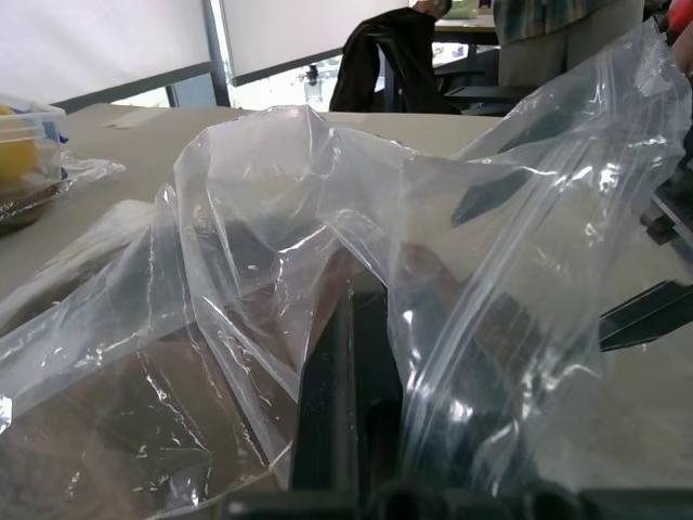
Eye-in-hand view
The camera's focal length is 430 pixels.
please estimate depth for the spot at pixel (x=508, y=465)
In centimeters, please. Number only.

6.2

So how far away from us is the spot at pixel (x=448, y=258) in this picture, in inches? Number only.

3.5

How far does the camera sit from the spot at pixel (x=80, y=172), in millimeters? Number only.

445

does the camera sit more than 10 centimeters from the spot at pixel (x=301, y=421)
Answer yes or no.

no

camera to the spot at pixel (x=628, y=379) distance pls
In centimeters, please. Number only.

16.3

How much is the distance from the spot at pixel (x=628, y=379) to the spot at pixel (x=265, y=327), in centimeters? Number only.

14.3

